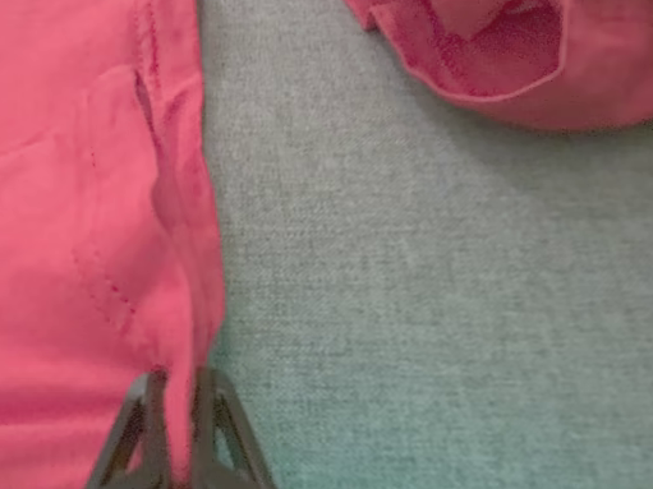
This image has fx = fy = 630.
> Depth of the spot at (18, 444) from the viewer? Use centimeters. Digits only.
9.7
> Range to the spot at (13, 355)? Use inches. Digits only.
4.3
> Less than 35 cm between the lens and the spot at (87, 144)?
Yes
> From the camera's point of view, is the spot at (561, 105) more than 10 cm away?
Yes
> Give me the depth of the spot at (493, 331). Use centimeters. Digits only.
13.1
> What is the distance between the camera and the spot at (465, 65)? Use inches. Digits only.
6.2
